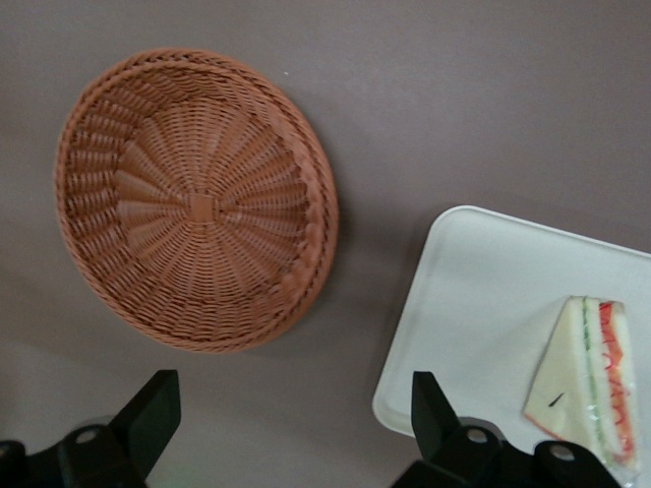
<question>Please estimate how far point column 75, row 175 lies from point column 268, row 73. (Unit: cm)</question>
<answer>Around 22.1 cm.</answer>
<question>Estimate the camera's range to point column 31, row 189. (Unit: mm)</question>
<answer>Around 466 mm.</answer>
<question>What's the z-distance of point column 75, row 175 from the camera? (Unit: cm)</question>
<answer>Around 39.9 cm.</answer>
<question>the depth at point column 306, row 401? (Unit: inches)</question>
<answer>Around 18.6 in.</answer>
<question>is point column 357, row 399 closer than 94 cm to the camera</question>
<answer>Yes.</answer>
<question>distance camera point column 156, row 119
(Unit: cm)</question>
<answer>Around 40.2 cm.</answer>
